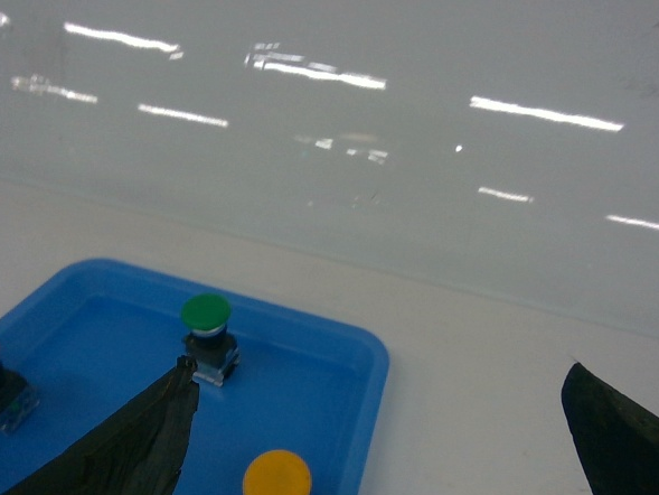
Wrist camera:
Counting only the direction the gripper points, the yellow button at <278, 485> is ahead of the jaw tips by nine centimetres.
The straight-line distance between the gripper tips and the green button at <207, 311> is twenty-seven centimetres.
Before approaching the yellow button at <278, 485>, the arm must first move four centimetres to the left and sixteen centimetres down.
